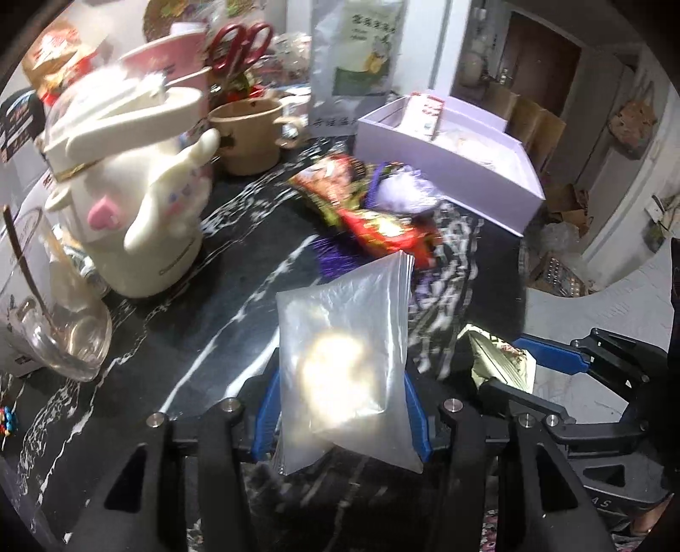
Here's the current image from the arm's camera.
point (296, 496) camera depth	10.7 centimetres
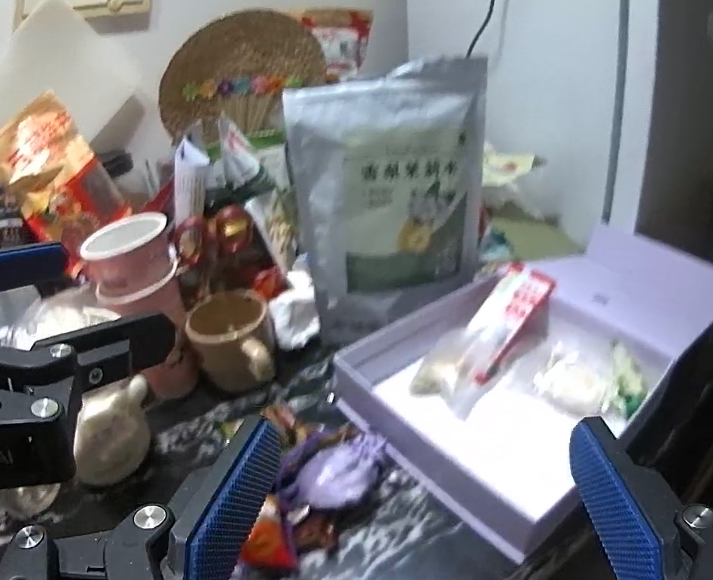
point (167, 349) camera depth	15.3 centimetres
